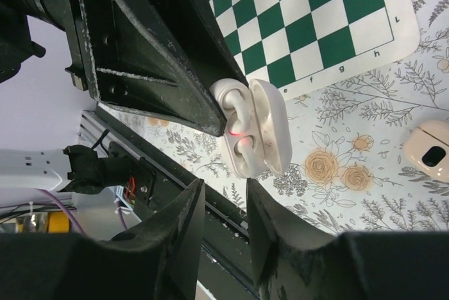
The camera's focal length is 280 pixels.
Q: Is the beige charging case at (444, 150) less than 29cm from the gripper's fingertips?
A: yes
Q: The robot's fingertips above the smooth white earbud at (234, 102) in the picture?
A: no
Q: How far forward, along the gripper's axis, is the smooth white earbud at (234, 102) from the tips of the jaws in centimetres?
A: 3.6cm
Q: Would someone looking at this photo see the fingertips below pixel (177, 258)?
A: no
